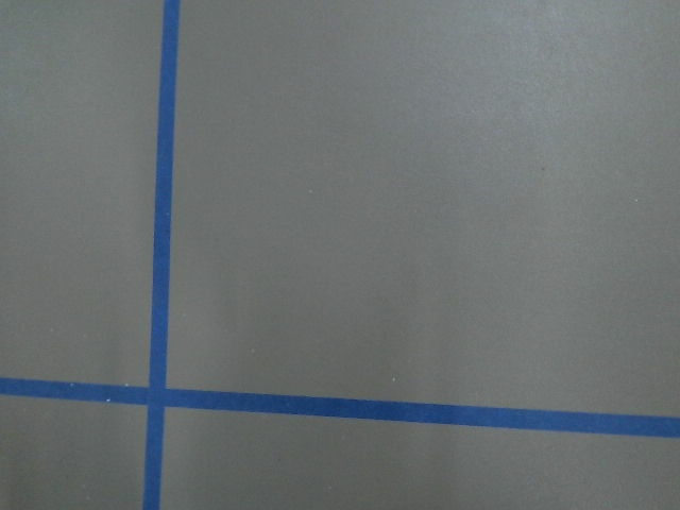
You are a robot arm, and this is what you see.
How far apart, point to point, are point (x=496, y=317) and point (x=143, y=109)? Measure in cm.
23.2cm
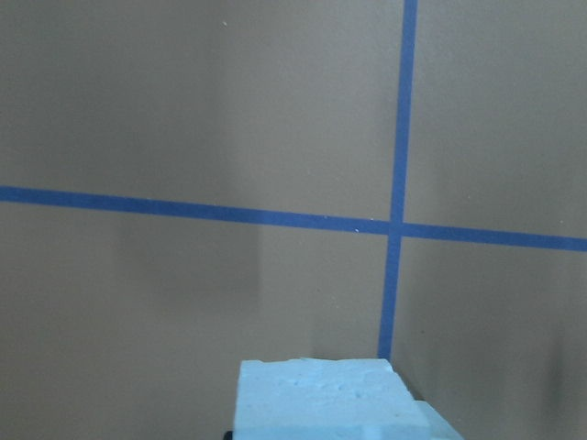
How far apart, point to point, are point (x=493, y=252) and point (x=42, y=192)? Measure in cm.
31.7cm
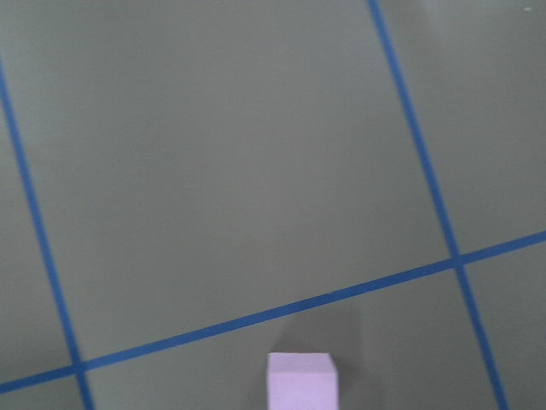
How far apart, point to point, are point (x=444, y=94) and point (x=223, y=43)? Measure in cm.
23.3cm
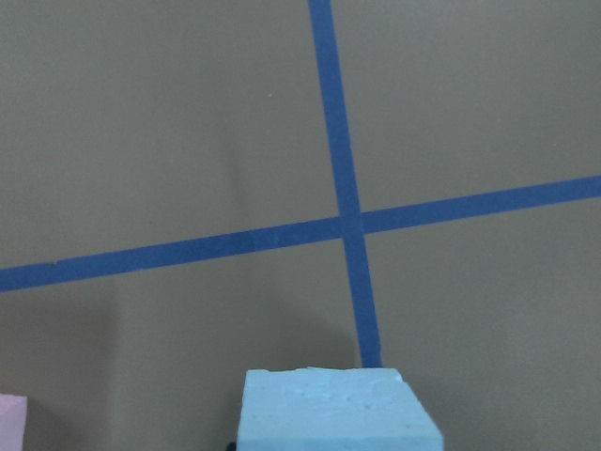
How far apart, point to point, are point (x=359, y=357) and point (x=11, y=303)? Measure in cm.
15.5cm
